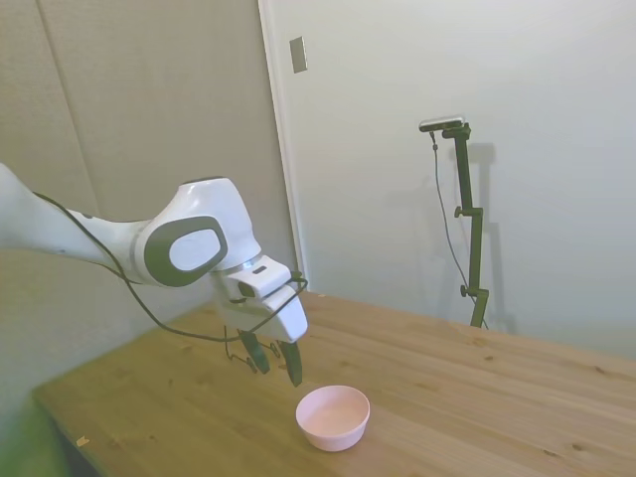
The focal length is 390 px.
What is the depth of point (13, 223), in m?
0.40
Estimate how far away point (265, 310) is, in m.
0.57
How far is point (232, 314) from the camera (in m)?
0.65
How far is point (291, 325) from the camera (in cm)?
55.0
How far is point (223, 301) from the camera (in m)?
0.66
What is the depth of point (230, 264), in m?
0.56
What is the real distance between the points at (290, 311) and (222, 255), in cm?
12.3
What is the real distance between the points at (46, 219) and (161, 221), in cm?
13.5
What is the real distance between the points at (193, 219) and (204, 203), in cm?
3.3
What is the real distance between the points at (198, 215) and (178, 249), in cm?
5.8
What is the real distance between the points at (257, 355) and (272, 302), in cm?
18.2
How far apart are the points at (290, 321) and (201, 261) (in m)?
0.15
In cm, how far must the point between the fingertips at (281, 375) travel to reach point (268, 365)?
4.1
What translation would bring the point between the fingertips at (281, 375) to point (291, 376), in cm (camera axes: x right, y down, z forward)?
2.0, -1.5, -4.7
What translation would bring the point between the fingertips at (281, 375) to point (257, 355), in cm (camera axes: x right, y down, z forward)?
-4.3, -2.9, 1.6
